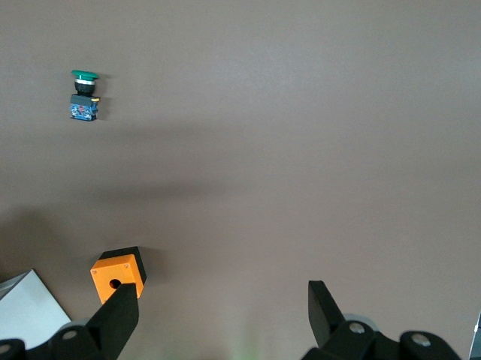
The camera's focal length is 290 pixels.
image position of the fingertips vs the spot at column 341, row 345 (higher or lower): Higher
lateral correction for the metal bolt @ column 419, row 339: Right by 7 centimetres
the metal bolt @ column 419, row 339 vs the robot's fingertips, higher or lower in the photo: Lower
